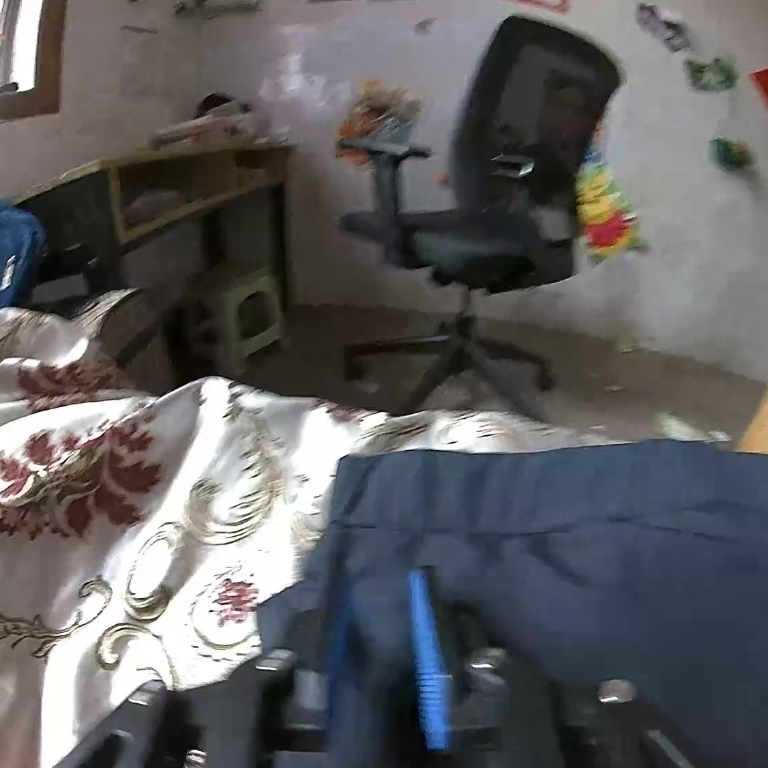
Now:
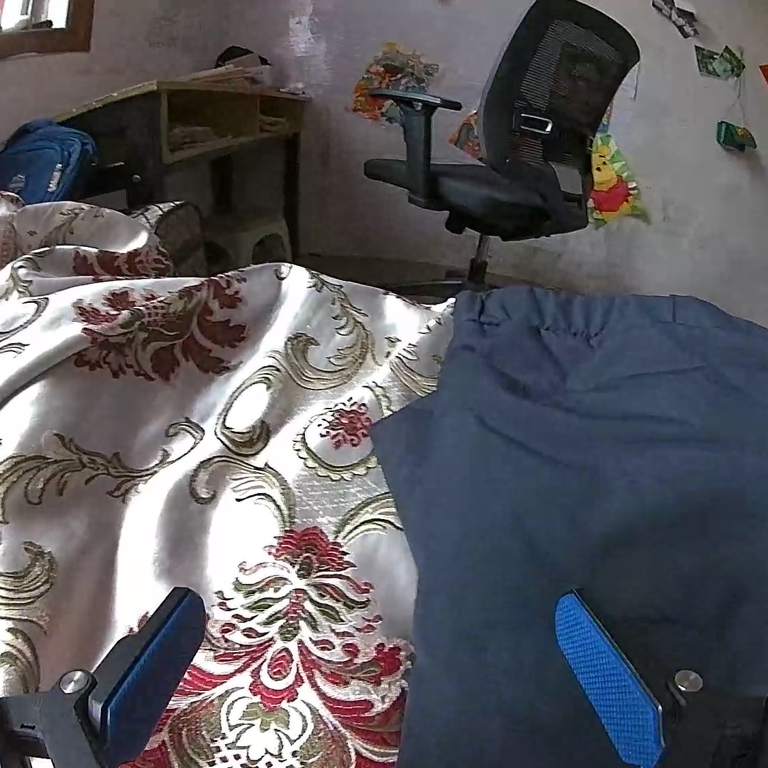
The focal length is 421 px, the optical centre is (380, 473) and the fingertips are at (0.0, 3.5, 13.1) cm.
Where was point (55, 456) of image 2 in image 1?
out of view
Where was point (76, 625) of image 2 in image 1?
out of view
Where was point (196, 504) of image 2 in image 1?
[102, 670]
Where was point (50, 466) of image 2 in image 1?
out of view
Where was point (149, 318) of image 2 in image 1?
[51, 483]
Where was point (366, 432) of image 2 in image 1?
[252, 606]
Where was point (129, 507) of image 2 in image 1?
[48, 670]
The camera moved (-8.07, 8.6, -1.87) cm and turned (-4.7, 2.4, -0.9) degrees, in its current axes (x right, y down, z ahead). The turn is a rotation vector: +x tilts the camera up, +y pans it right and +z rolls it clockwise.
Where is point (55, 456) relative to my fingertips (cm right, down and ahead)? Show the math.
Match in image 1: out of view, so can't triangulate
Depth ≈ 17.1 cm
Right of the camera ≈ -17.0 cm
Down from the camera ≈ -0.9 cm
From the fingertips = (right, down, depth) - fingertips = (-17.0, -0.9, 17.1) - (0.0, 3.5, 13.1) = (-17.0, -4.4, 4.0) cm
If I closed now, would that point be between the fingertips? no
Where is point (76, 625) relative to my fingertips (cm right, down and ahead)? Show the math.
Match in image 1: out of view, so can't triangulate
Depth ≈ 14.3 cm
Right of the camera ≈ -13.7 cm
Down from the camera ≈ 6.8 cm
From the fingertips = (right, down, depth) - fingertips = (-13.7, 6.8, 14.3) - (0.0, 3.5, 13.1) = (-13.7, 3.3, 1.2) cm
If I closed now, would that point be between the fingertips? no
